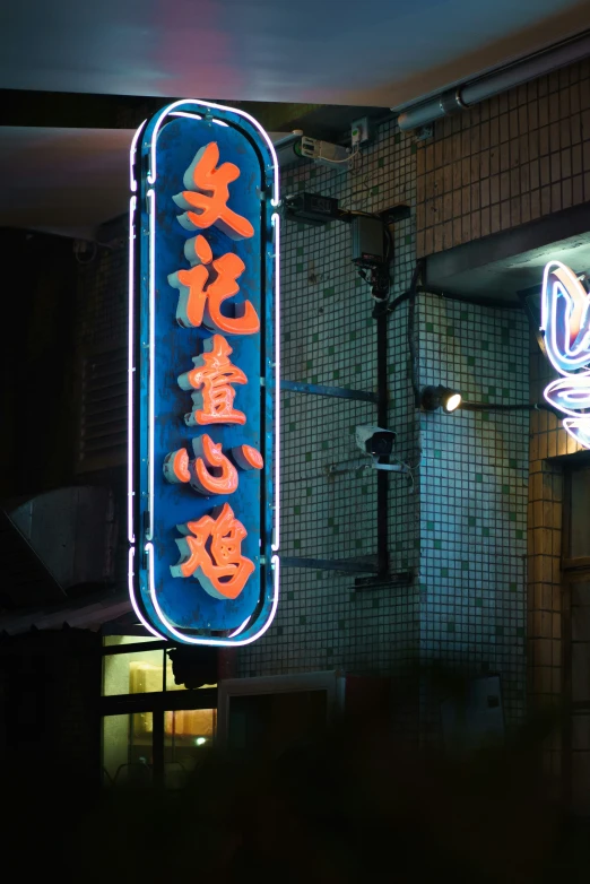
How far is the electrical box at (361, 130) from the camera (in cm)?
808.6
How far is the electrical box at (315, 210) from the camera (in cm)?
753.1
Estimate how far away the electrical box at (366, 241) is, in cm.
773.4
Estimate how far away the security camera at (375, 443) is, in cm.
735.5
